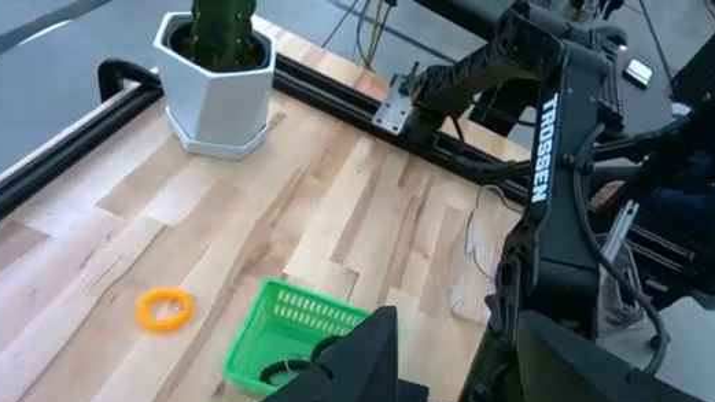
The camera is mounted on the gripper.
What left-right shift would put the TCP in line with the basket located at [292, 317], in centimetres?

left 16.1

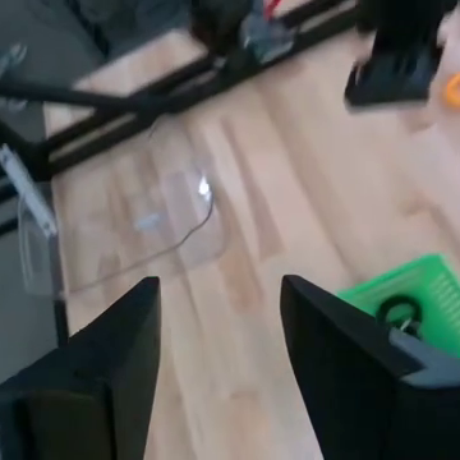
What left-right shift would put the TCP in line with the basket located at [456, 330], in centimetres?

right 24.5

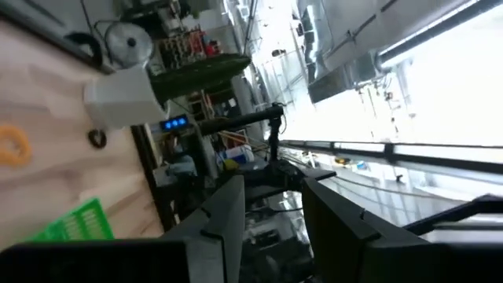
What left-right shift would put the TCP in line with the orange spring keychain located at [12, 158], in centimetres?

left 32.3

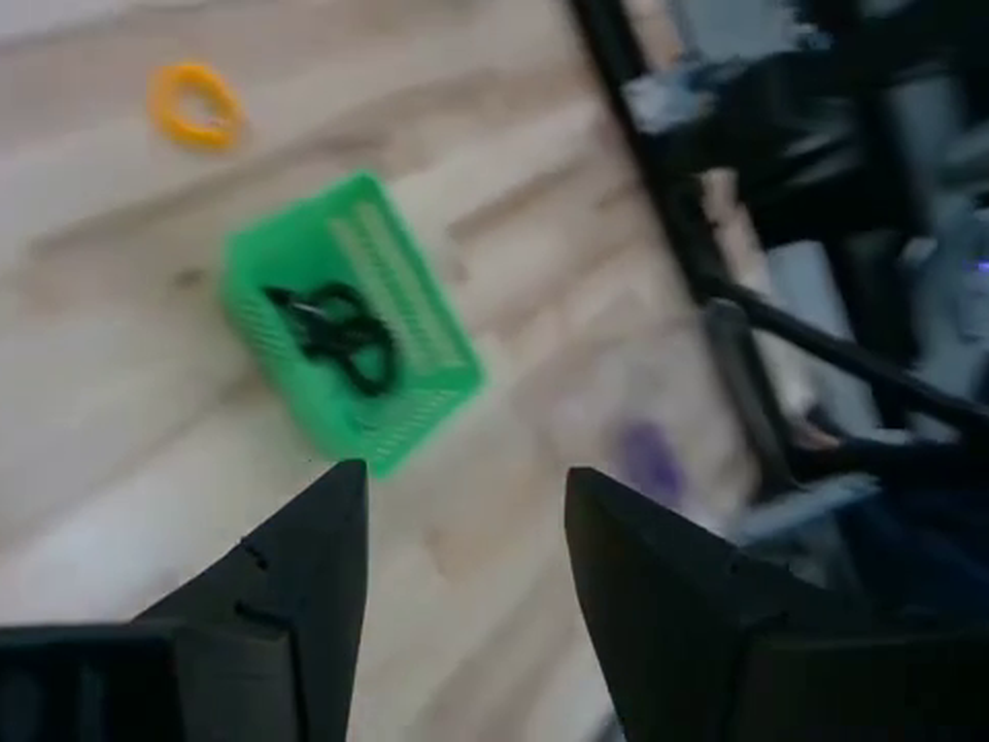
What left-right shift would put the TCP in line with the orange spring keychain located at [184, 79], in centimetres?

left 16.2

